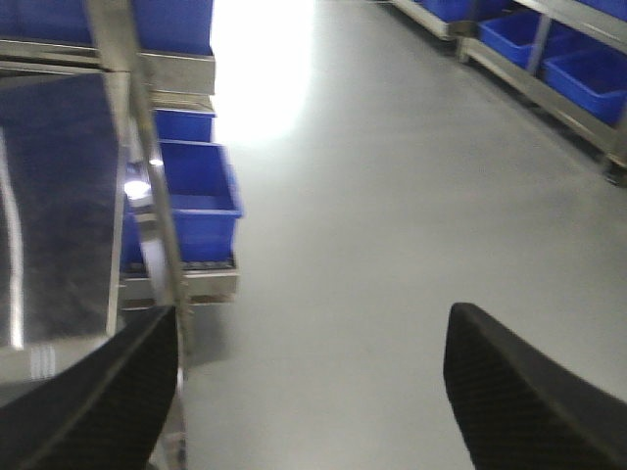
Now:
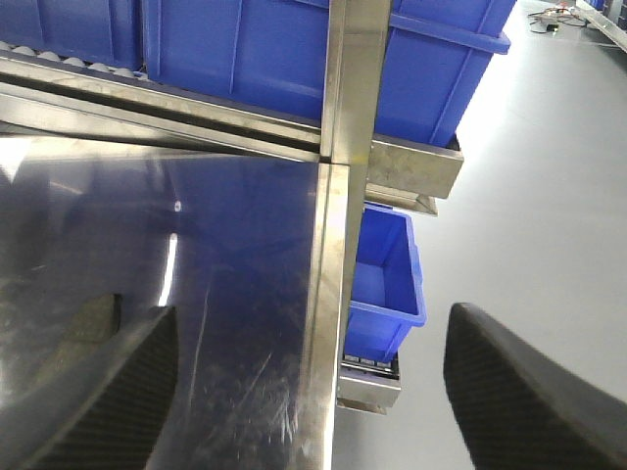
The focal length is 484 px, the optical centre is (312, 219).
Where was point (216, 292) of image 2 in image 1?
[26, 149]
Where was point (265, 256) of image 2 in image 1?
[62, 126]
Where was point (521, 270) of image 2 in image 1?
[332, 183]
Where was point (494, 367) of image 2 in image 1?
on the gripper
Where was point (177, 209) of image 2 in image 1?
out of view
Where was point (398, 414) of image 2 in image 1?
[247, 306]
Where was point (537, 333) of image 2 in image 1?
[348, 224]
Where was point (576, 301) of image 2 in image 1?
[374, 196]
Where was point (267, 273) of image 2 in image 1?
[66, 135]
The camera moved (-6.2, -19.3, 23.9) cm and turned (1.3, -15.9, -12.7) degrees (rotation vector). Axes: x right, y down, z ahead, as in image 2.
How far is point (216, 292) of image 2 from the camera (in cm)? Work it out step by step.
Match in image 1: (26, 149)
Lens distortion: small
Corrected for the turn = (26, 149) rotated by (-1.3, 15.9, 12.7) degrees = (203, 126)
Shift in y = 126 − 292 = -166 px
Pixels from centre = 126 − 219 = -93 px
Depth = (focal length × move down − pixels from centre × move ahead) / shift = (484 × (-19.3) − (-93) × 23.9) / (-166) = (-9341.2 − (-2222.7)) / (-166) = -7118.5 / (-166) = 42.9 cm
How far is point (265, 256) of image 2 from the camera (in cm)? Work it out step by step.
Match in image 1: (62, 126)
Lens distortion: small
Corrected for the turn = (62, 126) rotated by (-1.3, 15.9, 12.7) degrees = (236, 111)
Shift in y = 111 − 256 = -145 px
Pixels from centre = 111 − 219 = -108 px
Depth = (focal length × move down − pixels from centre × move ahead) / shift = (484 × (-19.3) − (-108) × 23.9) / (-145) = (-9341.2 − (-2581.2)) / (-145) = -6760 / (-145) = 46.6 cm
